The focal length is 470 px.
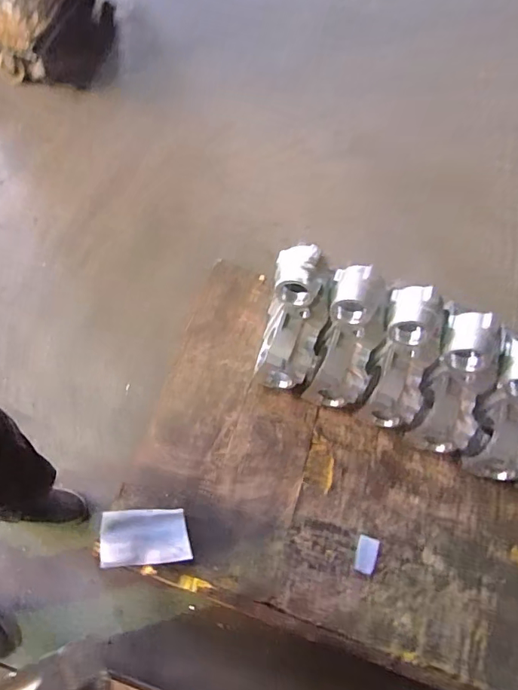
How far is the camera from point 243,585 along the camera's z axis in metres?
1.223

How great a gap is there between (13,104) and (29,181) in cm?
56.2

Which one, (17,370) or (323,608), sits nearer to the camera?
(323,608)

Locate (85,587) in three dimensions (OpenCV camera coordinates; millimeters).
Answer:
(-495, 700, 1189)

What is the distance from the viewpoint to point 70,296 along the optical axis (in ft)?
5.484

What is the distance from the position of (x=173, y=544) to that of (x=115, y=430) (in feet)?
1.371

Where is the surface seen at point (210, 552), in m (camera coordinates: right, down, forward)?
(-0.135, 0.584, 1.233)

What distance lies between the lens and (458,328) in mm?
1511

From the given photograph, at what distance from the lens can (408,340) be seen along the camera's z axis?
1503 millimetres

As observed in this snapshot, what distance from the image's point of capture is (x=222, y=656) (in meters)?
1.393

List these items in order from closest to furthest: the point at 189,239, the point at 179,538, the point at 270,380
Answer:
the point at 179,538
the point at 270,380
the point at 189,239

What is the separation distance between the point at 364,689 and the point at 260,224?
180.4 cm

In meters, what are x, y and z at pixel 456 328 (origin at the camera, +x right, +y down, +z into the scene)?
(0.542, -0.025, 1.512)

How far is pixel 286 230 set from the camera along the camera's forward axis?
2.136 m

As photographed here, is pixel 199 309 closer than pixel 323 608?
No

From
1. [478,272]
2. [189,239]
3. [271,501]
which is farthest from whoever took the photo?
[478,272]

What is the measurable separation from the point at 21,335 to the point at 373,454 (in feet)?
4.101

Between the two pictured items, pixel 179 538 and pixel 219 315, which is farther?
pixel 219 315

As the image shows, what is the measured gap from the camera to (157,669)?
124.1 centimetres

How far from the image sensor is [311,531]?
1.366 meters

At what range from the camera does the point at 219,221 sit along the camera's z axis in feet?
6.977

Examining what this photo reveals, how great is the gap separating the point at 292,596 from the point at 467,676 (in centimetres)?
50.7

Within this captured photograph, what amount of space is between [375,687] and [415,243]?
83.70 inches
